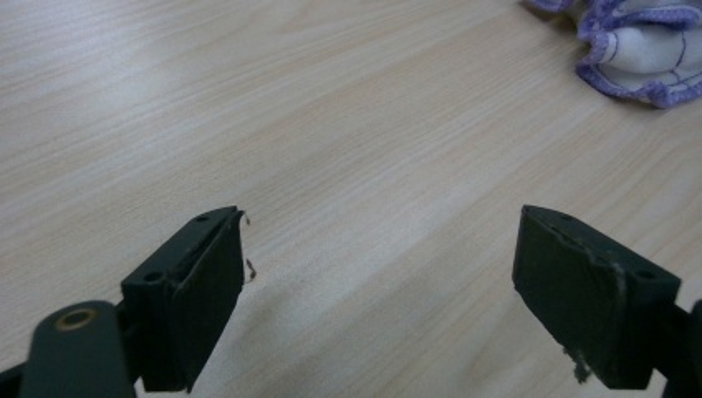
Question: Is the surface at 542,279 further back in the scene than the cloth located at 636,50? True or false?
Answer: False.

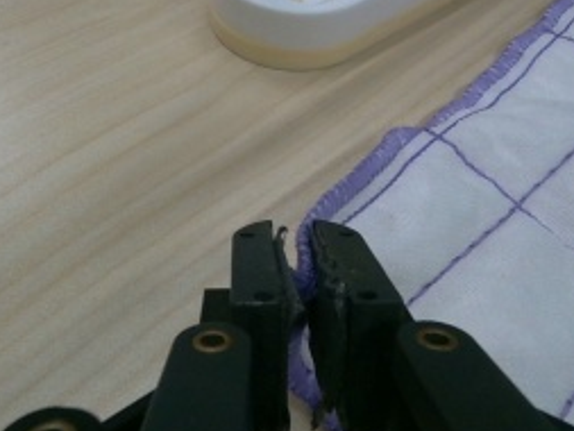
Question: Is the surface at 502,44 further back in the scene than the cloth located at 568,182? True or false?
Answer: True.

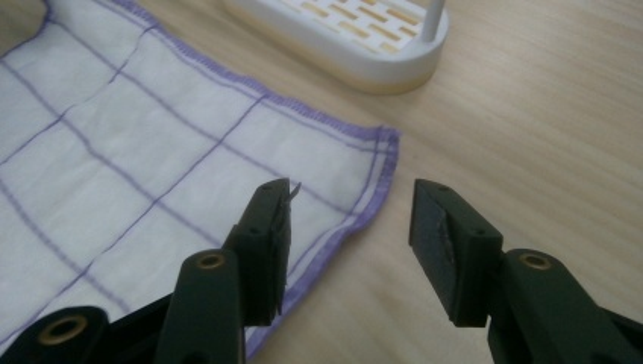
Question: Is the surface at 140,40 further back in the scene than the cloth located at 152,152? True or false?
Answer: True.

